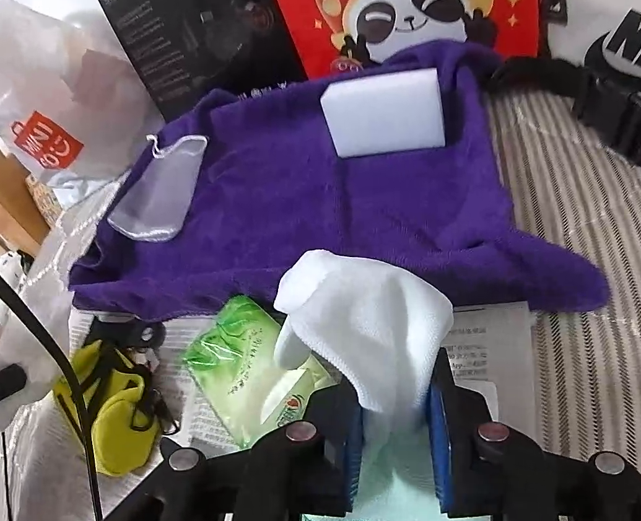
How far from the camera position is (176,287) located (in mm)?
225

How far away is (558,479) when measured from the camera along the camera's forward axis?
0.185 feet

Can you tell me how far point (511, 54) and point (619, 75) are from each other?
0.103 m

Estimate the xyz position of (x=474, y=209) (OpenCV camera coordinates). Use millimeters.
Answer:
(78, -27, 181)

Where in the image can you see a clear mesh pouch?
(160, 193)

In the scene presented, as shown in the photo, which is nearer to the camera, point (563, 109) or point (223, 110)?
point (563, 109)

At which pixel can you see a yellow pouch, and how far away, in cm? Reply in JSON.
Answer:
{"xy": [109, 416], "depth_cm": 18.6}

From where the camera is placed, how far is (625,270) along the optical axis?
15.4 centimetres

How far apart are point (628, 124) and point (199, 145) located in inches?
14.06

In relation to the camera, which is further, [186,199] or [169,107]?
[169,107]

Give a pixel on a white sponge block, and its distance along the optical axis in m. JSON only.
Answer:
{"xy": [384, 111], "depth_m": 0.241}

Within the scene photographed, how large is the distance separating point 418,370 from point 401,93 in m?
0.194

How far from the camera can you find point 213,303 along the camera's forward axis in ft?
0.742

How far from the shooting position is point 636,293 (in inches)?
5.67

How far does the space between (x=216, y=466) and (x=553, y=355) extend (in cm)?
15.0

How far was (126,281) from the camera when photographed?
0.810 ft

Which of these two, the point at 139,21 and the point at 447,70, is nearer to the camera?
the point at 447,70

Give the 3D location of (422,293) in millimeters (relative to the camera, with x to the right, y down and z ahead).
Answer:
(31, 10, 113)

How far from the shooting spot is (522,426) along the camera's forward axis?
0.133 meters

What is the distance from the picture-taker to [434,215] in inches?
8.46

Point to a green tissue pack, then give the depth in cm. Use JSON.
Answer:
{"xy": [246, 360], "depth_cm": 18.0}
